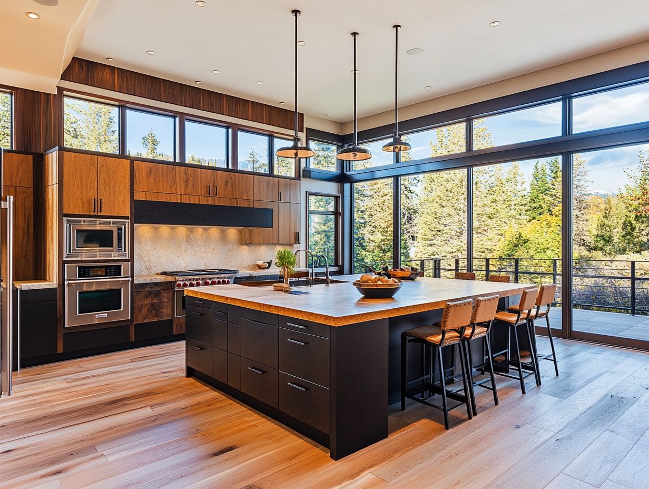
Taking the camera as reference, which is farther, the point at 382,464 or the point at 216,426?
the point at 216,426

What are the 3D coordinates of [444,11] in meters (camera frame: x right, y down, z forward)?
(1.22, -2.36, 4.34)

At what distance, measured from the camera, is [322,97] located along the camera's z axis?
277 inches

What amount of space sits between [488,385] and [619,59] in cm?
429

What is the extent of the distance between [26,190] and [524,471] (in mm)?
5679

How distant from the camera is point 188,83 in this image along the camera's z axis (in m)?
6.34

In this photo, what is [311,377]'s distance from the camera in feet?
9.04

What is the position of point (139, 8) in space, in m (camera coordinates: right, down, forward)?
(-1.84, -2.34, 4.25)

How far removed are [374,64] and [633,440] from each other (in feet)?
16.0

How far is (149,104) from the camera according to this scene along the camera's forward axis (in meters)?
6.02

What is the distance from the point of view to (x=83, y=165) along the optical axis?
5.00 meters

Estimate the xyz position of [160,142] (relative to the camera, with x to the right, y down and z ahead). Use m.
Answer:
(-2.36, -1.47, 6.19)

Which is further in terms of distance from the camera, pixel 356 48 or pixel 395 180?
pixel 395 180

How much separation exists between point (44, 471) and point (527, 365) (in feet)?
13.2

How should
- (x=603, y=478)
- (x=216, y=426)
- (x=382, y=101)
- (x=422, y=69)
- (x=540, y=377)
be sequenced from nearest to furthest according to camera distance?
(x=603, y=478) → (x=216, y=426) → (x=540, y=377) → (x=422, y=69) → (x=382, y=101)

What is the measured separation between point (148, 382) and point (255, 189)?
3578 mm

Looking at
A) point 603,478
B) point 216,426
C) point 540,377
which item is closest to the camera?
point 603,478

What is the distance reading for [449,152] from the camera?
6.96 metres

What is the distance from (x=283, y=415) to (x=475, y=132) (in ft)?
17.5

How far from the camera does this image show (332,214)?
859cm

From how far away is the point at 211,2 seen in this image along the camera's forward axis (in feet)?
13.7

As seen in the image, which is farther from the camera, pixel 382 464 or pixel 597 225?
pixel 597 225

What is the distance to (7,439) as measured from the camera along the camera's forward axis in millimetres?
2861
